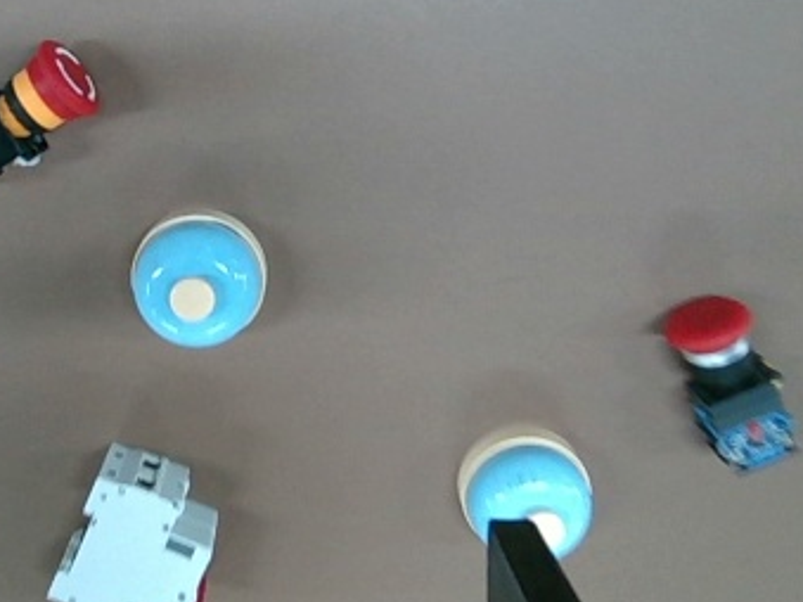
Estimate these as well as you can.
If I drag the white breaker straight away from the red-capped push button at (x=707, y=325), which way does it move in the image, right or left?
left
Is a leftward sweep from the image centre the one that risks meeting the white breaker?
yes
